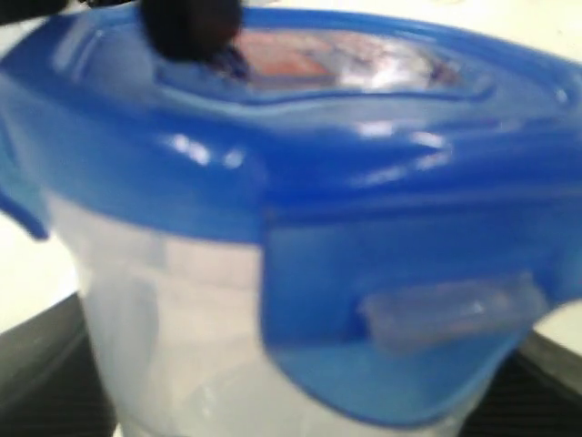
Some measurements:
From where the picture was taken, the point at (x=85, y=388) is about 86 mm away.
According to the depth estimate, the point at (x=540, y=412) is 68 mm from the camera.
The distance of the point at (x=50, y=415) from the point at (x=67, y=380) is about 6 mm.
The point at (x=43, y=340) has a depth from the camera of 77 mm.
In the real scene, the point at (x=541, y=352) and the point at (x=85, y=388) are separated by 84 mm, point to point.
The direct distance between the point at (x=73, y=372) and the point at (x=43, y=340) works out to 8 mm.
